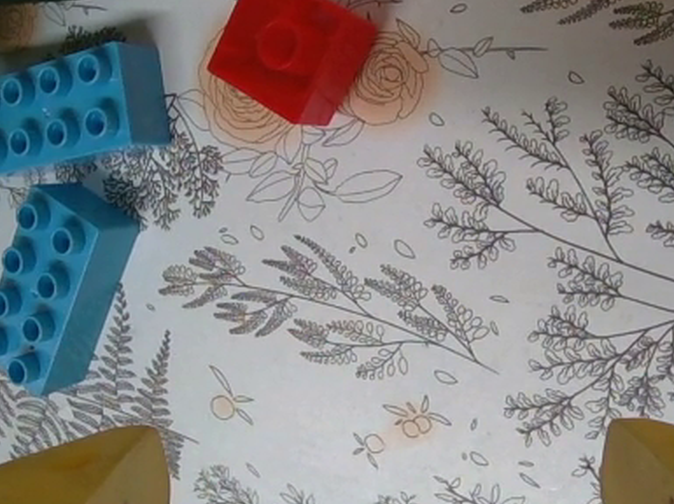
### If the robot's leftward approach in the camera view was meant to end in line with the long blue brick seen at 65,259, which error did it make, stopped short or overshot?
Stopped short.

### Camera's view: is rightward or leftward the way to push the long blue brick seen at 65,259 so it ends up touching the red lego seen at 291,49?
Rightward.

